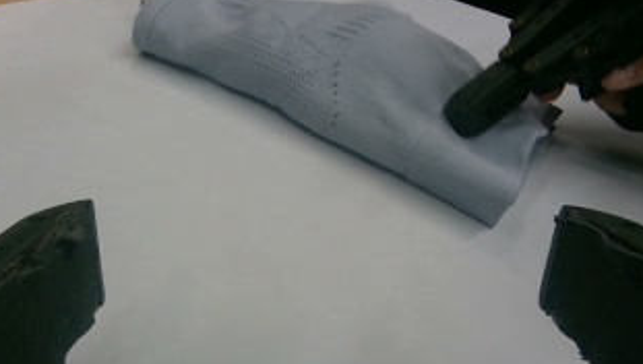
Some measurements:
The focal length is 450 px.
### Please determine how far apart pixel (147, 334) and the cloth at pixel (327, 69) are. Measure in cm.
Looks like 18.1 centimeters.

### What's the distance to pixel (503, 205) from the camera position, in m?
I'd say 0.243 meters.

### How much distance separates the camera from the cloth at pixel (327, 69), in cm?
Roughly 27.4 centimeters.

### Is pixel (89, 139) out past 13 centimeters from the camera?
yes

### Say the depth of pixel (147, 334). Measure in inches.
Roughly 6.4 inches from the viewpoint.

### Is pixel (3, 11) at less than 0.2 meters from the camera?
no

